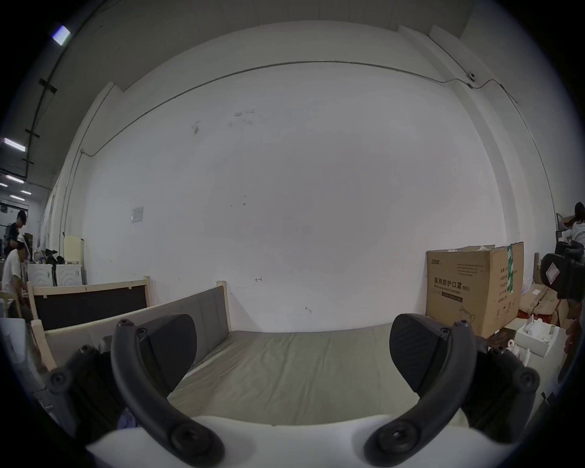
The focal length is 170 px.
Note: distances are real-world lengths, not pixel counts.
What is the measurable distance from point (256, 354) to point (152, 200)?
1.663 metres

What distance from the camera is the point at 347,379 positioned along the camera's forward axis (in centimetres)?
54.2

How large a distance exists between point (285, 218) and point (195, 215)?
747 millimetres

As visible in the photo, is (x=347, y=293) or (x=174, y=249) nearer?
(x=347, y=293)

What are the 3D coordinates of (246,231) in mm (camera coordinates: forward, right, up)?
(1215, -334, 24)

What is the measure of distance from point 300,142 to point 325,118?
33.7 cm

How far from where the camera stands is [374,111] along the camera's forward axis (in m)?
1.206

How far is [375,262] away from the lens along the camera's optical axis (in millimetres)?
1105

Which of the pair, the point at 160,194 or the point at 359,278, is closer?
the point at 359,278

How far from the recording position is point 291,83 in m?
1.329

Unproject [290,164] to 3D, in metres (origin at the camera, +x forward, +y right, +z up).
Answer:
(1.232, -0.014, 0.531)

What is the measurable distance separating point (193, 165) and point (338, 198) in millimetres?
1284

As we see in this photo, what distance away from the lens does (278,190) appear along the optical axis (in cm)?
121.9

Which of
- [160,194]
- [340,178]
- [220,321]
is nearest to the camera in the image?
[220,321]

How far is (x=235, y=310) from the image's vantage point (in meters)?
1.165

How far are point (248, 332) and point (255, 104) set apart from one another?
1981 millimetres

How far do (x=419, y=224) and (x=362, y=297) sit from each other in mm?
704

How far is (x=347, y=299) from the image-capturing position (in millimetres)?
1099

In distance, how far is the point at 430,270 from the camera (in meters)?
1.007

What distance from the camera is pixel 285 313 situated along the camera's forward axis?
1130 mm

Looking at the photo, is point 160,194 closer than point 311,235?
No

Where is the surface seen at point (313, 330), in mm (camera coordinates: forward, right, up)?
(1098, 144, -673)

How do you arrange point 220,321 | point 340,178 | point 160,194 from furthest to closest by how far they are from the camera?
point 160,194, point 340,178, point 220,321
